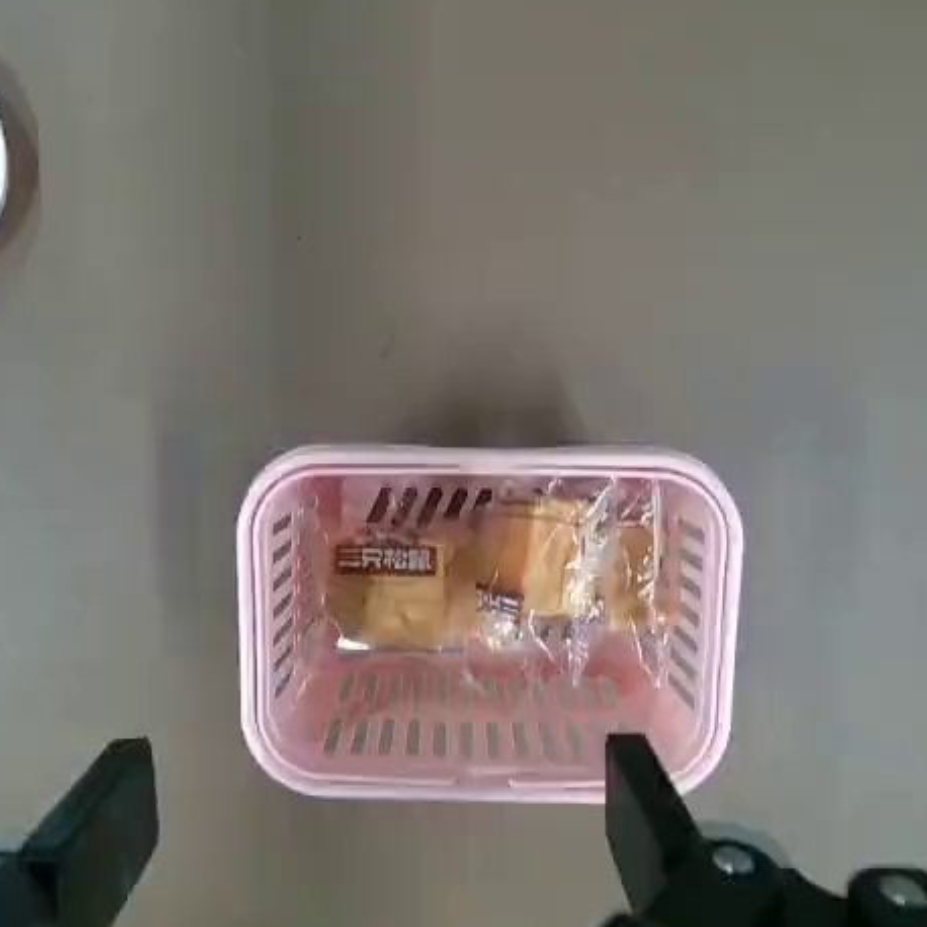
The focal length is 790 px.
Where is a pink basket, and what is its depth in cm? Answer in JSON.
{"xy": [488, 739], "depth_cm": 49.8}
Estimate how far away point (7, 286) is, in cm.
56.9
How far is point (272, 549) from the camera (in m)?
0.457
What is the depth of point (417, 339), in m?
0.564
